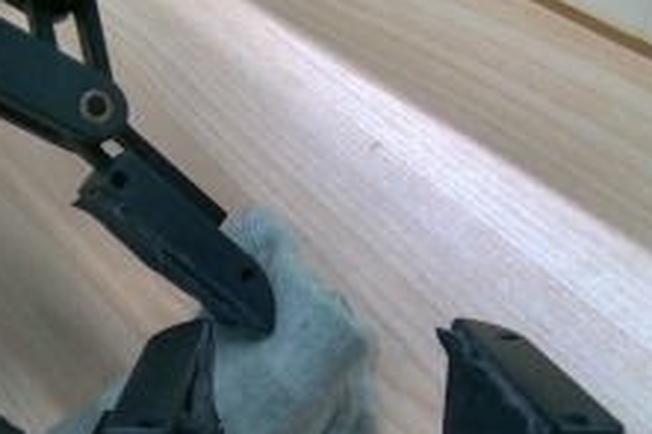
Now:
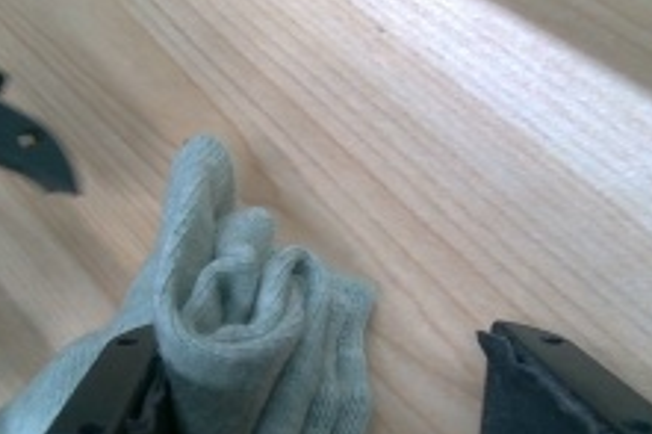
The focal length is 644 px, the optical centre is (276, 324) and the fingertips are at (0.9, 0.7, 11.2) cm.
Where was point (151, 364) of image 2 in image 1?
[197, 358]
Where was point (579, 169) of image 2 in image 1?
[527, 253]
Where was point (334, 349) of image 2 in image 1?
[355, 375]
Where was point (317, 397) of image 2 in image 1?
[342, 406]
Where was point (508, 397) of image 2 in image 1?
[464, 392]
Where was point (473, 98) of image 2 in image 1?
[447, 198]
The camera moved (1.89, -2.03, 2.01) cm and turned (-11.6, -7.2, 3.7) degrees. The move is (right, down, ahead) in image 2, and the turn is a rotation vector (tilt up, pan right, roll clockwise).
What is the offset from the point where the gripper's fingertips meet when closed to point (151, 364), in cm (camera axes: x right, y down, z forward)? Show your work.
In image 1: (197, 358)
Lens distortion: small
Corrected for the turn = (197, 358) rotated by (11.6, 7.2, -3.7) degrees = (276, 229)
Parallax in y = 229 - 364 = -135 px
Pixels from centre = 229 - 324 = -95 px
Depth = (focal length * move down - pixels from centre * move ahead) / parallax = (644 * (-2.03) - (-95) * 2.01) / (-135) = (-1307.32 - (-190.95)) / (-135) = -1116.37 / (-135) = 8.3 cm
Right of the camera = (x - centre x) * depth / focal length = (151 - 276) * 8.3 / 644 = -1.6 cm
Down from the camera = (y - centre y) * depth / focal length = (364 - 324) * 8.3 / 644 = 0.5 cm
From the fingertips = (right, down, depth) - fingertips = (-1.6, 0.5, 8.3) - (0.9, 0.7, 11.2) = (-2.5, -0.2, -2.9) cm
Between the fingers? maybe
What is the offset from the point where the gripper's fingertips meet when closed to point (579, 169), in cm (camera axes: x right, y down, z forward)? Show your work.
In image 1: (527, 253)
Lens distortion: small
Corrected for the turn = (527, 253) rotated by (11.6, 7.2, -3.7) degrees = (631, 86)
Parallax in y = 86 - 169 = -83 px
Pixels from centre = 86 - 324 = -238 px
Depth = (focal length * move down - pixels from centre * move ahead) / parallax = (644 * (-2.03) - (-238) * 2.01) / (-83) = (-1307.32 - (-478.38)) / (-83) = -828.94 / (-83) = 10.0 cm
Right of the camera = (x - centre x) * depth / focal length = (579 - 276) * 10.0 / 644 = 4.7 cm
Down from the camera = (y - centre y) * depth / focal length = (169 - 324) * 10.0 / 644 = -2.4 cm
From the fingertips = (right, down, depth) - fingertips = (4.7, -2.4, 10.0) - (0.9, 0.7, 11.2) = (3.8, -3.1, -1.2) cm
Between the fingers? no
